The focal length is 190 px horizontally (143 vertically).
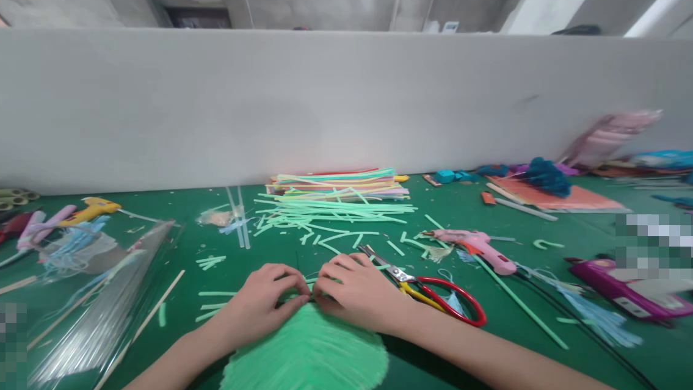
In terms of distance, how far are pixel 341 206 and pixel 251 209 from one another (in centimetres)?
22.1

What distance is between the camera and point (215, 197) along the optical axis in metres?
0.482

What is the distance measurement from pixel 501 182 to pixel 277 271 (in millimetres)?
711

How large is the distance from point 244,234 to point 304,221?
0.130 metres

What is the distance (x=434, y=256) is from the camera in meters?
0.361

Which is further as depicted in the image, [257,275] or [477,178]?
[477,178]

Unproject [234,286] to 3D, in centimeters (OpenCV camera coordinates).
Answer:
(-17.5, 18.8, 27.2)

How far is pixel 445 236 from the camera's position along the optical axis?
0.390 meters

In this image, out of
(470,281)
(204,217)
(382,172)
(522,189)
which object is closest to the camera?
(470,281)

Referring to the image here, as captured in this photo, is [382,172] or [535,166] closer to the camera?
[382,172]

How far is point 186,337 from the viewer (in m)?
0.171

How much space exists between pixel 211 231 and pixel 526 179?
889mm

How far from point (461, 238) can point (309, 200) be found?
1.033 feet

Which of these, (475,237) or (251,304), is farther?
(475,237)

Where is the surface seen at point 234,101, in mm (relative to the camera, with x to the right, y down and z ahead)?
(-299, -327, 501)

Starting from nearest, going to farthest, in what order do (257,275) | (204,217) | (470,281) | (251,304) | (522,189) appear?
(251,304)
(257,275)
(470,281)
(204,217)
(522,189)

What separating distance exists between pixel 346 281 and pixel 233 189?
18.32 inches

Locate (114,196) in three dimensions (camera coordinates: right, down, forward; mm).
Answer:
(-633, 3, 456)

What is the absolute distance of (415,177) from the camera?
646 millimetres

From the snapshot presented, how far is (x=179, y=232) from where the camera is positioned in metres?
0.365

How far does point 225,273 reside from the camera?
289 mm

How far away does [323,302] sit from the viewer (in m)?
0.248

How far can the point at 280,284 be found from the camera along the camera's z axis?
0.230 metres
